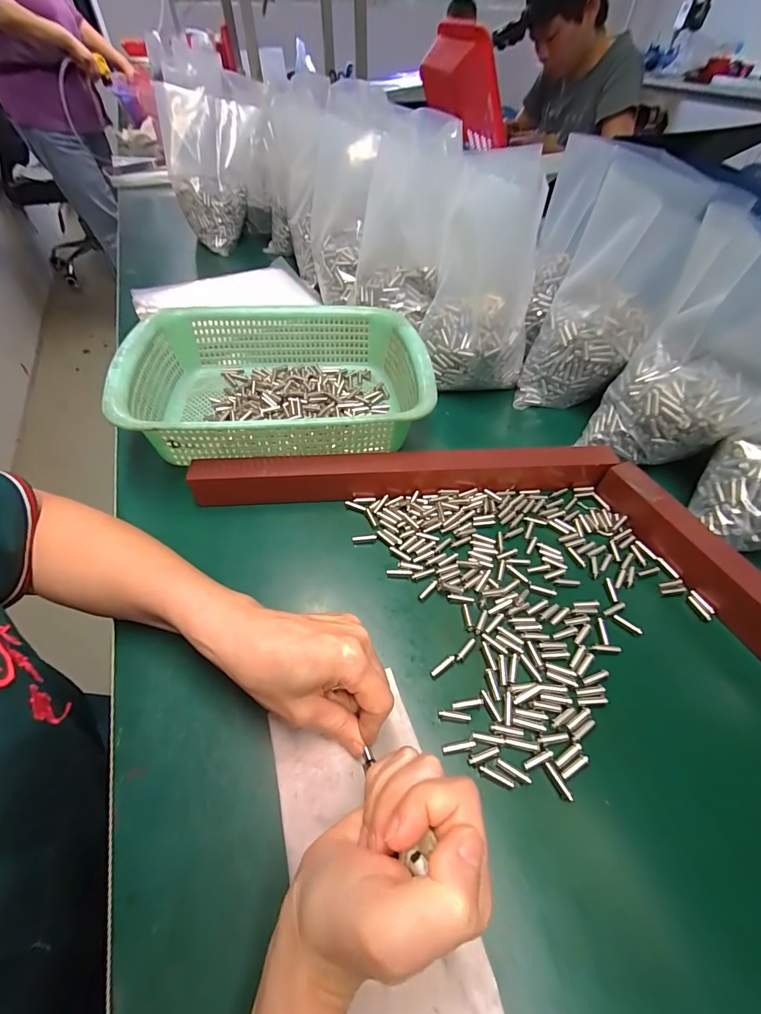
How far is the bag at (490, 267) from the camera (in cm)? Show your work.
Edges: (498, 150), (465, 390)
Real span ≈ 27.3 cm
Span in the image = √((498 - 465)² + (390 - 150)²) = 242 px
Focal length ≈ 390 px
Depth = focal length × real span / span in the image = 390 × 27.3 / 242 = 44.0 cm
